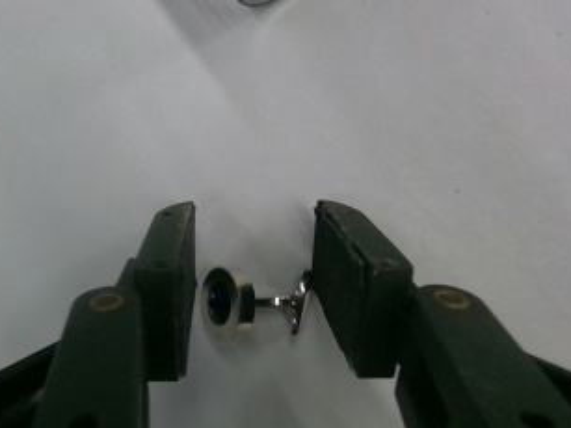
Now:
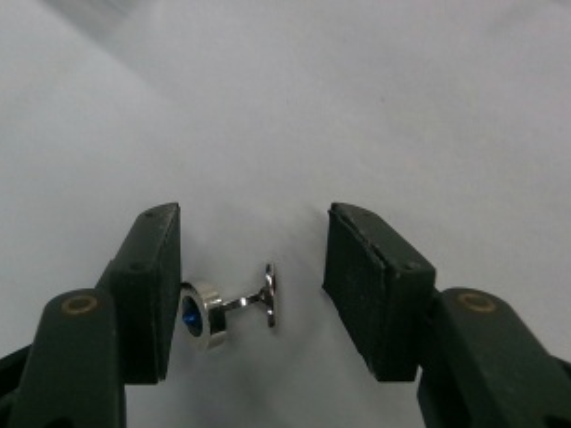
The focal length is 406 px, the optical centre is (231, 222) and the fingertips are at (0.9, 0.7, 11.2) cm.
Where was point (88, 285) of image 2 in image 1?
[107, 284]
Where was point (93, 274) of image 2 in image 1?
[106, 275]
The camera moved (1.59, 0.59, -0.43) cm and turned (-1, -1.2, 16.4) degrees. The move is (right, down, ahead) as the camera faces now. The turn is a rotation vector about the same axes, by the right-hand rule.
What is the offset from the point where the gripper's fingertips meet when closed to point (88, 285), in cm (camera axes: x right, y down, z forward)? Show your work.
Match in image 1: (107, 284)
Lens distortion: small
Corrected for the turn = (107, 284) rotated by (1, 1.2, -16.4) degrees = (138, 307)
Disparity in x = 138 - 88 = 50 px
Pixels from centre = 138 - 231 = -93 px
Depth = (focal length × move right - pixels from centre × move ahead) / disparity = (406 × 1.59 - (-93) × (-0.43)) / 50 = (645.54 - 39.99) / 50 = 605.55 / 50 = 12.1 cm
Right of the camera = (x - centre x) × depth / focal length = (88 - 231) × 12.1 / 406 = -4.3 cm
Down from the camera = (y - centre y) × depth / focal length = (285 - 222) × 12.1 / 406 = 1.9 cm
From the fingertips = (right, down, depth) - fingertips = (-4.3, 1.9, 12.1) - (0.9, 0.7, 11.2) = (-5.2, 1.2, 0.9) cm
Would the fingertips close on that exact spot? no
